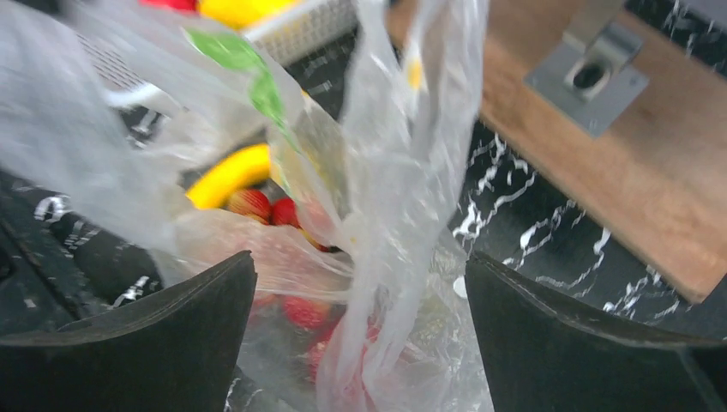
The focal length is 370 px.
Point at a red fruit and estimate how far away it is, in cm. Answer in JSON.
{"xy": [249, 202], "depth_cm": 33.3}
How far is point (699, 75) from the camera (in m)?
0.41
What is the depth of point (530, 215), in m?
0.38
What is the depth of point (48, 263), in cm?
37.7
